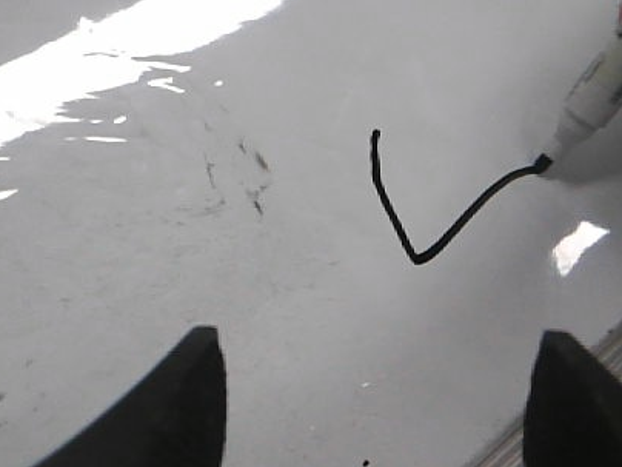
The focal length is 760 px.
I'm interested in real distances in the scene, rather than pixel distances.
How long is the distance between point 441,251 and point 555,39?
9.5cm

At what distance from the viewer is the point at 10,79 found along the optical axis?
213 mm

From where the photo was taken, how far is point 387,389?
217mm

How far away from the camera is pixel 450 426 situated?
219 millimetres

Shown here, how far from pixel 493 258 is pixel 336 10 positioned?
95mm

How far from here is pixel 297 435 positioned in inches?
8.18

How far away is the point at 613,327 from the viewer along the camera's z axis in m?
0.24

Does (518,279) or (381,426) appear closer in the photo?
(381,426)

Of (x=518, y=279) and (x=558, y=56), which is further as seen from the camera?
(x=558, y=56)

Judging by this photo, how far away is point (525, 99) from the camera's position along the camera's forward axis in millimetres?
254

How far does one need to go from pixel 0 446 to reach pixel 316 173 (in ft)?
0.35

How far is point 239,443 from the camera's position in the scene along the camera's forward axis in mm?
204

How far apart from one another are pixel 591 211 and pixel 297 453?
12.4 centimetres

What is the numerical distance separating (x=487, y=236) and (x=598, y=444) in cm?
15.6

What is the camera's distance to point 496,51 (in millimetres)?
256

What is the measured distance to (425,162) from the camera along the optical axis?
0.24 meters

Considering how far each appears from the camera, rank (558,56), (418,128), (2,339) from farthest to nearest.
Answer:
(558,56)
(418,128)
(2,339)

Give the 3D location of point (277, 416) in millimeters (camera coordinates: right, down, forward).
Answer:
(-8, 48, 208)

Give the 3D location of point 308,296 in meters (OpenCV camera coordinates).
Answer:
(-0.001, 0.018, 0.218)

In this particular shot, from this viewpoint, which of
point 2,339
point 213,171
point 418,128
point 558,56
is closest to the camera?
point 2,339

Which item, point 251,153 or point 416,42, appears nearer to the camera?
point 251,153

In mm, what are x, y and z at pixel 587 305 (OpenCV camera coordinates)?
(88, 23, 239)

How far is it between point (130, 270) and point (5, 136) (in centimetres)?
4.8
